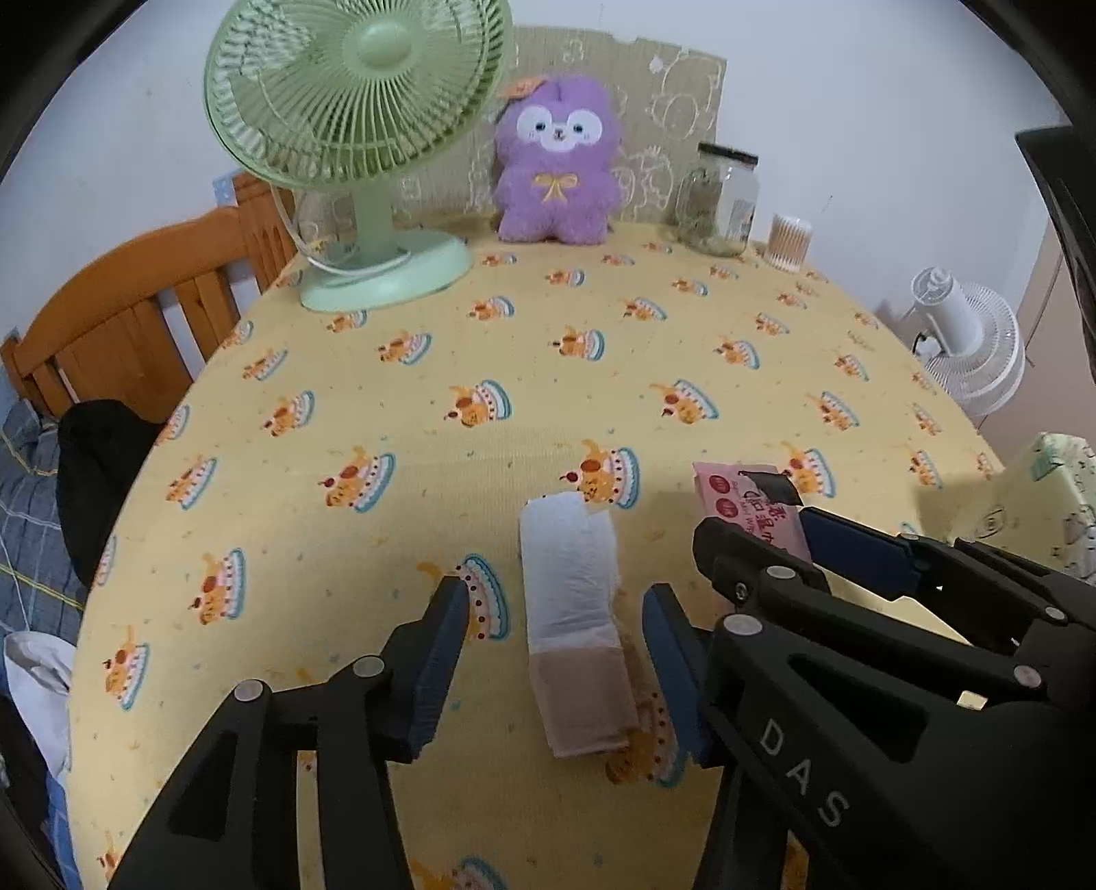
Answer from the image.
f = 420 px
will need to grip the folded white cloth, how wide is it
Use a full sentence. The true width of the folded white cloth is 3.1 cm.
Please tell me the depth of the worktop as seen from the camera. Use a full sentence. In this image, the depth of the worktop is roughly 21.4 cm.
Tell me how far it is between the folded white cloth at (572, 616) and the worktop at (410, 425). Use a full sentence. Between the folded white cloth and the worktop, the distance is 13.4 cm.
